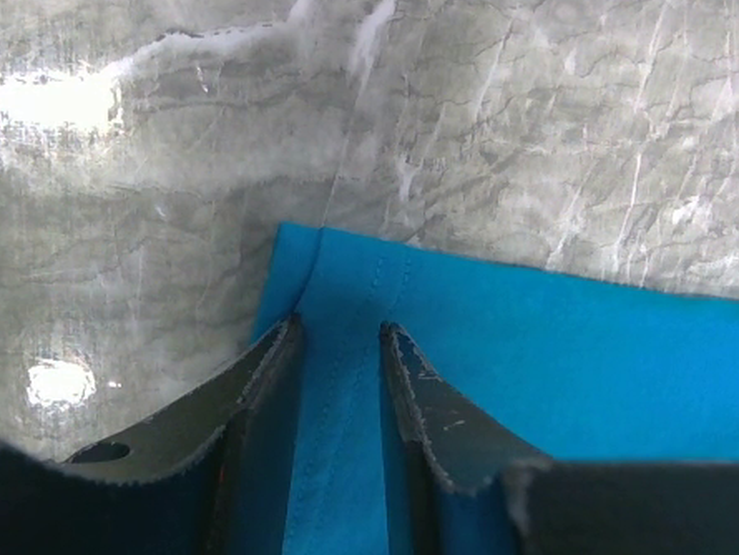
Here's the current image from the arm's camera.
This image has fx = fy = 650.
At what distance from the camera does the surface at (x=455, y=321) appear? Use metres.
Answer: I'd estimate 0.164 metres.
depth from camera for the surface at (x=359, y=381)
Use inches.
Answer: Roughly 6.4 inches from the viewpoint.
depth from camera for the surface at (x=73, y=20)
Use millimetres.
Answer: The depth is 126 millimetres.
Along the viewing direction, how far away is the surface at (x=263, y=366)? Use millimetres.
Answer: I'd say 112 millimetres.
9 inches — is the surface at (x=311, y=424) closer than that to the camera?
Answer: Yep.
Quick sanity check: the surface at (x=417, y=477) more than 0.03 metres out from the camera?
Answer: Yep.
